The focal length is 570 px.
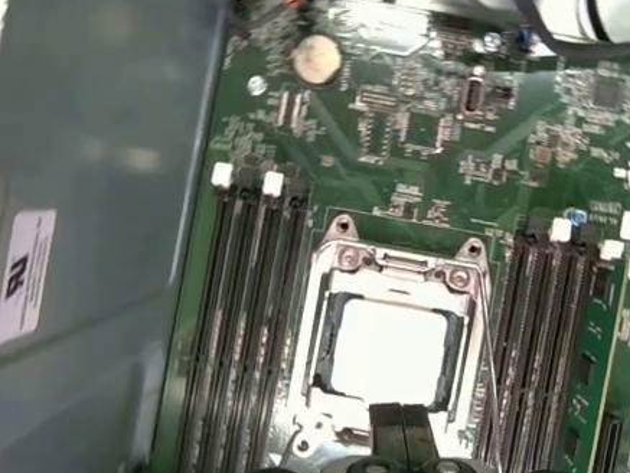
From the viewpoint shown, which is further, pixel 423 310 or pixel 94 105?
pixel 423 310

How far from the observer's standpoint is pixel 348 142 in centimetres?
23.9

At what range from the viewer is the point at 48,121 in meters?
0.136

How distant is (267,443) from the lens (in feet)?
0.815

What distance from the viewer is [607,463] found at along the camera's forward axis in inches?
8.91

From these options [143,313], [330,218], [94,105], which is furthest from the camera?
[330,218]

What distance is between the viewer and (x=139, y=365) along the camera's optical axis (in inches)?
9.00

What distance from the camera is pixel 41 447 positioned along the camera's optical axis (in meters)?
0.170

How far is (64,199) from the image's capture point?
14.9cm

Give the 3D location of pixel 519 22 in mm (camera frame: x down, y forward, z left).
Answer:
(-92, 232, -87)

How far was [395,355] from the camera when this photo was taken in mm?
233

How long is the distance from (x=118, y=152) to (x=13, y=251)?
5.2cm

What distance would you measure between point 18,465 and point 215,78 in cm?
15.4

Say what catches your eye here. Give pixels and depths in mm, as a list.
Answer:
- cpu (391, 345): 233 mm
- socket (398, 264): 234 mm

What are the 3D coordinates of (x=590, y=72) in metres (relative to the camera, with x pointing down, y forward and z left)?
(-0.069, 0.227, -0.116)

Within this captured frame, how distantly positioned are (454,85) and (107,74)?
13.8cm

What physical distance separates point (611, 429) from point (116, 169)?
8.27 inches

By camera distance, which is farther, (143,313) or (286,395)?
(286,395)
